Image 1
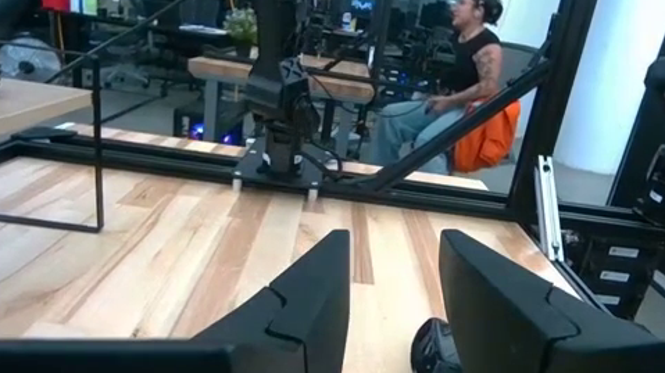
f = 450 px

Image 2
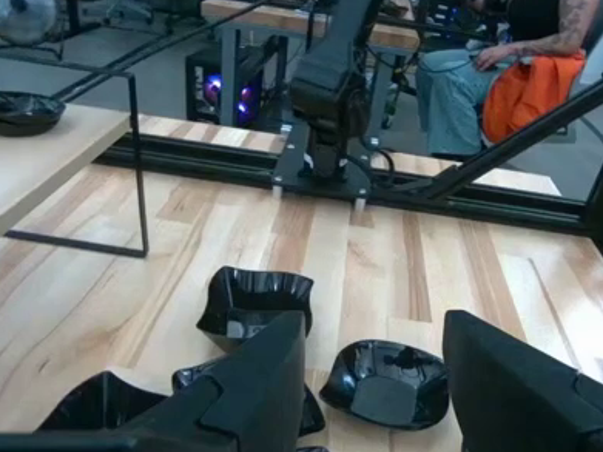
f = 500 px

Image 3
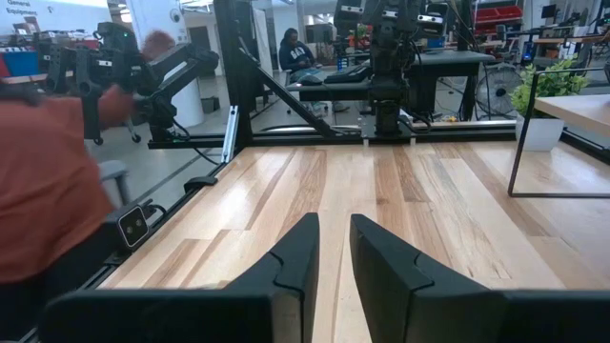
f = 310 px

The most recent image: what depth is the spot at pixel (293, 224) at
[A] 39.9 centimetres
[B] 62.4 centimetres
A
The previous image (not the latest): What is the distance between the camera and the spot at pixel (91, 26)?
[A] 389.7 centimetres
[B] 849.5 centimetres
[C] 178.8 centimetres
A
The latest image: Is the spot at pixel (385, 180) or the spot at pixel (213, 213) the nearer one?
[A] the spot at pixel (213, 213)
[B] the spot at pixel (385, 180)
A
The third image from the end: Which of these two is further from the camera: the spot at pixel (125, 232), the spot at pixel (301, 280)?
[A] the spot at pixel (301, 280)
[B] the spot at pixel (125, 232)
B
